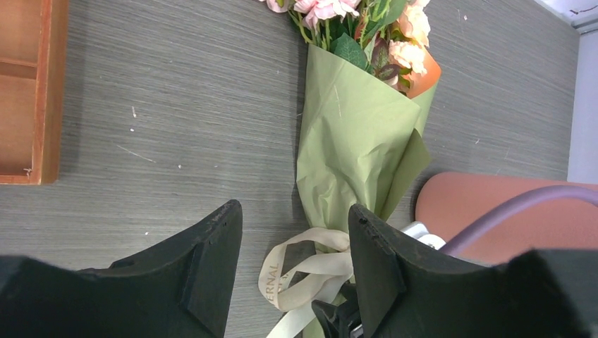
What's the camera depth reading for point (424, 37)? Answer: 38.6 cm
please estimate depth for point (187, 316) Answer: 7.6 cm
Is point (179, 246) less than 4 cm from the camera? Answer: no
Point (465, 40) is how far from point (529, 44)? Answer: 20.0 cm
Which object has the greater depth, point (340, 163) or point (465, 40)? Answer: point (465, 40)
